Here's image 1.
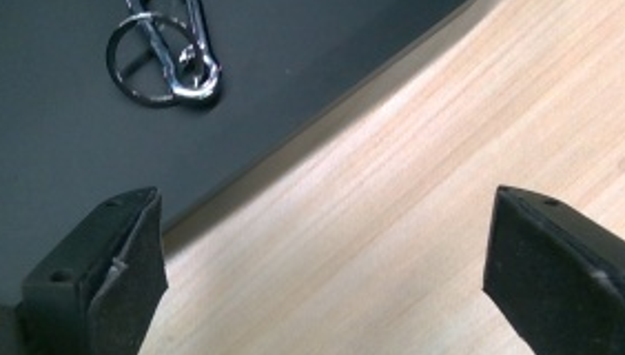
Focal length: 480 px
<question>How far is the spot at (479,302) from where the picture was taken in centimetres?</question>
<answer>Around 16.7 cm.</answer>
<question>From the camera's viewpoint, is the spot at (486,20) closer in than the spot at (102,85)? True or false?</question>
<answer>False.</answer>
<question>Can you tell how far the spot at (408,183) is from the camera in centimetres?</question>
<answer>Around 17.0 cm.</answer>
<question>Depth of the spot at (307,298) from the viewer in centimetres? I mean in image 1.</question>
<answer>Around 15.8 cm.</answer>
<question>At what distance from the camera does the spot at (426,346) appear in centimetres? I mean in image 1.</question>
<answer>Around 16.2 cm.</answer>
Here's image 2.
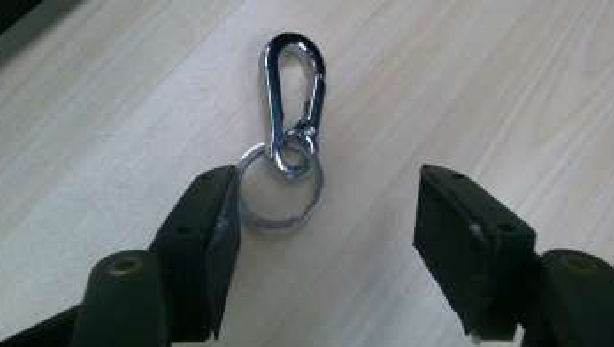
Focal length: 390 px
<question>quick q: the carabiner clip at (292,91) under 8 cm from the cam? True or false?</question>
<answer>False.</answer>
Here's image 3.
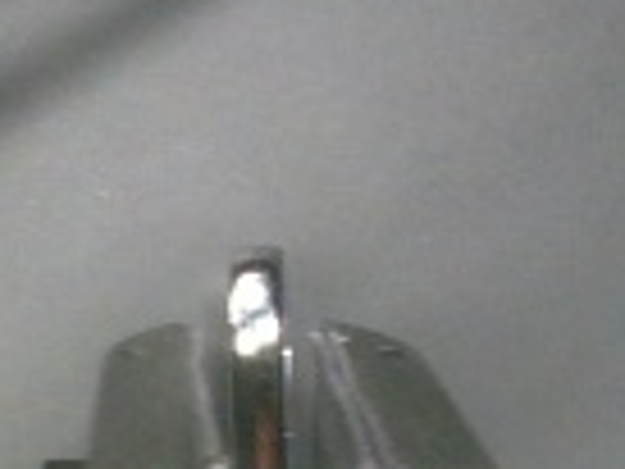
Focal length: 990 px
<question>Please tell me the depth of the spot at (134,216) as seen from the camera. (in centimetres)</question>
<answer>Around 12.8 cm.</answer>
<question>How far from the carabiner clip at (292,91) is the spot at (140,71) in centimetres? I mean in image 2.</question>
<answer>Around 5.1 cm.</answer>
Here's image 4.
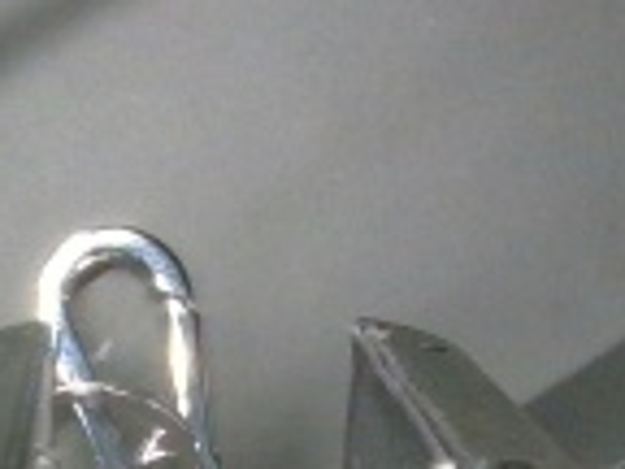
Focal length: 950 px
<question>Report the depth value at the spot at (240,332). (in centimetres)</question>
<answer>Around 14.5 cm.</answer>
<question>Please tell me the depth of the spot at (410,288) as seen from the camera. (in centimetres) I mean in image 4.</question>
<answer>Around 15.1 cm.</answer>
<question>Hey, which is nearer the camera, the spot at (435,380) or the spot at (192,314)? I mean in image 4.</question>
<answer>The spot at (435,380).</answer>
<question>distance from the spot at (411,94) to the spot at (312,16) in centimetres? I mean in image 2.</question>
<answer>Around 4.7 cm.</answer>
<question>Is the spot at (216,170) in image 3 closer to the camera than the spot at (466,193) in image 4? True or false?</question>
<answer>True.</answer>
